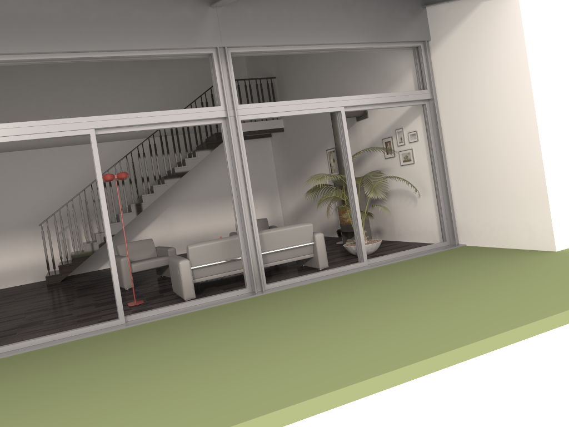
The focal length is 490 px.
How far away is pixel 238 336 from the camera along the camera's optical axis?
14.4ft

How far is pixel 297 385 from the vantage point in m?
3.10

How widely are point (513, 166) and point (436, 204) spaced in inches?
63.6

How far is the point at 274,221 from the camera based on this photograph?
531 inches

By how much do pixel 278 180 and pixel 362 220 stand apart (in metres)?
5.86

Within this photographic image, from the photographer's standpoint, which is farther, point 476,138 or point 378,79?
point 378,79

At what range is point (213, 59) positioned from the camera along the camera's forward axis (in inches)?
238

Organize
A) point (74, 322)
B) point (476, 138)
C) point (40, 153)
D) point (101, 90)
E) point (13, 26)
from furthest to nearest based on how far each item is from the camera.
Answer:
point (101, 90) → point (40, 153) → point (476, 138) → point (74, 322) → point (13, 26)

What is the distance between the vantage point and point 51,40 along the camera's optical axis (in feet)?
17.4

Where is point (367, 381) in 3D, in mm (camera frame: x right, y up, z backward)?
(507, -1150, -3026)

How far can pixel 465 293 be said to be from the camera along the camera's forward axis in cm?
465

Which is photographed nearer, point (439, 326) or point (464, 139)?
point (439, 326)

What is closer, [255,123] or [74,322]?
[74,322]

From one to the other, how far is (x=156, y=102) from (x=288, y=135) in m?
3.82

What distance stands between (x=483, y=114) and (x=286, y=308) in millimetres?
3766

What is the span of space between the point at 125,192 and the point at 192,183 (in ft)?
6.61

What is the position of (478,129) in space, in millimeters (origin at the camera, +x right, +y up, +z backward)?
(2640, 885, -6694)

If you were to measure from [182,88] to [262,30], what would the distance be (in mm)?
7917

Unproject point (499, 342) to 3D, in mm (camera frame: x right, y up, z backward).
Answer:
(1509, -1039, -3450)

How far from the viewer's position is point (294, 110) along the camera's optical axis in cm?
643

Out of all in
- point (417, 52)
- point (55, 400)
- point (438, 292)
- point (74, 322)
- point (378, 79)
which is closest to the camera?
point (55, 400)

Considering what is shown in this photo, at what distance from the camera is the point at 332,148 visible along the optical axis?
10.5 meters

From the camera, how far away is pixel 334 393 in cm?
294
